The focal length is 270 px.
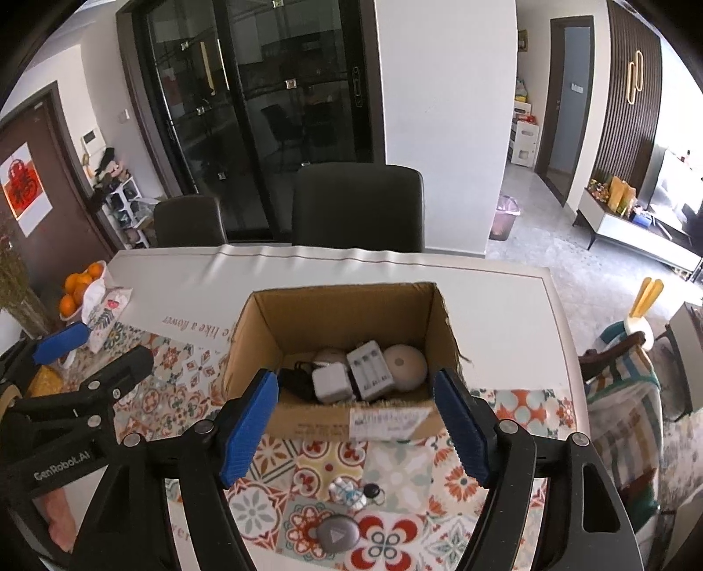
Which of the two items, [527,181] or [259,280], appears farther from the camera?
[527,181]

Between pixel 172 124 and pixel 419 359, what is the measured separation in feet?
6.713

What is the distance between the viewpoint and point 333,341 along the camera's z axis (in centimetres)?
39.3

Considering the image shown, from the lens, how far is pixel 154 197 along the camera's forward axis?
154.2cm

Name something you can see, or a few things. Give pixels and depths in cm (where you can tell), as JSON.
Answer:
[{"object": "dining table", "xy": [505, 281], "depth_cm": 49.8}, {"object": "lounge sideboard", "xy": [631, 227]}, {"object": "patterned cloth", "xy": [396, 479], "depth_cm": 29.9}]

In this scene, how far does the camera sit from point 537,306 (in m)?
0.449

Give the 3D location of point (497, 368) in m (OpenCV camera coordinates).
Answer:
(0.227, 0.106, 0.384)

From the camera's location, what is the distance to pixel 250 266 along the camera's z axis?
59.4 cm

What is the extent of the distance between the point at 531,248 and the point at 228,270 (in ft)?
6.275

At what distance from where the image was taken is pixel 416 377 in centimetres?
35.3

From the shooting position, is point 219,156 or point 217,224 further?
point 219,156

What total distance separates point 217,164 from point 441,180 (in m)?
1.425

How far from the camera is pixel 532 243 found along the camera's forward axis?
5.472 ft

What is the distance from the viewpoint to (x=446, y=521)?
0.250m

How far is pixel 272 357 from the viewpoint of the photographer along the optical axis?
38.1 cm

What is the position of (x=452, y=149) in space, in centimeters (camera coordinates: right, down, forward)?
(45.5, -72.4, 107.3)

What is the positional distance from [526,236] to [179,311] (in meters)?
2.147

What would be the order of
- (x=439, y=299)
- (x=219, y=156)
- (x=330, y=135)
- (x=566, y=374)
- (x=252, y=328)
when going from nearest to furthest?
(x=439, y=299), (x=252, y=328), (x=566, y=374), (x=330, y=135), (x=219, y=156)
